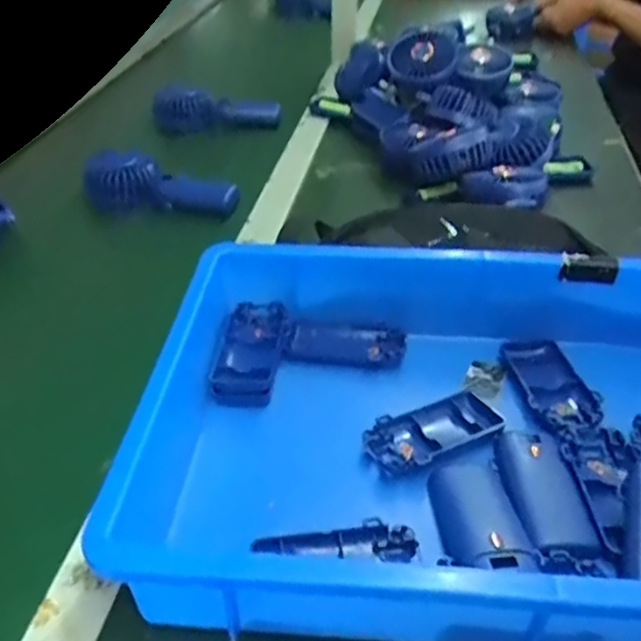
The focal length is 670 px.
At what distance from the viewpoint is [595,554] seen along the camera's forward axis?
380 mm

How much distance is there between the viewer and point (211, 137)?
96.4 centimetres

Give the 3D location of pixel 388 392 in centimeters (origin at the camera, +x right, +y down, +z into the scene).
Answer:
(5.1, 5.4, 49.7)

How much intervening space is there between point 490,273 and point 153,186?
42.5 centimetres

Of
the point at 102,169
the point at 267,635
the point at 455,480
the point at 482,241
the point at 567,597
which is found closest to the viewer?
the point at 567,597

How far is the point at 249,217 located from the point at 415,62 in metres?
0.31

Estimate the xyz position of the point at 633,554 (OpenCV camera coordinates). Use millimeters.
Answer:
(180, 134, 382)

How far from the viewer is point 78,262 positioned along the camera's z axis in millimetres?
699

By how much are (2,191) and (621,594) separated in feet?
2.37

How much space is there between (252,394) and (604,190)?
51.9cm

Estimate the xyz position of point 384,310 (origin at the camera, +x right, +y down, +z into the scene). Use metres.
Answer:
(0.052, -0.008, 0.534)

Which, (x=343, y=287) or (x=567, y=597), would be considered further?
(x=343, y=287)

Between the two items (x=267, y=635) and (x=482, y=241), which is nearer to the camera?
(x=267, y=635)

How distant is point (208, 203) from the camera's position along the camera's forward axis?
0.75 m

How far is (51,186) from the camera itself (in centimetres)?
79.0

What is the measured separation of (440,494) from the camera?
1.389 ft

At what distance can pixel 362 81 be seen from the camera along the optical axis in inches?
36.10

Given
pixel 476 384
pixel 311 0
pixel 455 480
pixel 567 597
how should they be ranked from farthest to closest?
pixel 311 0
pixel 476 384
pixel 455 480
pixel 567 597

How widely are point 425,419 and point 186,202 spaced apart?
414mm

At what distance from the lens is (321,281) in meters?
0.53

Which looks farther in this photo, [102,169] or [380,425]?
[102,169]

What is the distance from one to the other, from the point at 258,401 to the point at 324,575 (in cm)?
19.2

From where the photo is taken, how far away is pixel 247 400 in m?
0.47
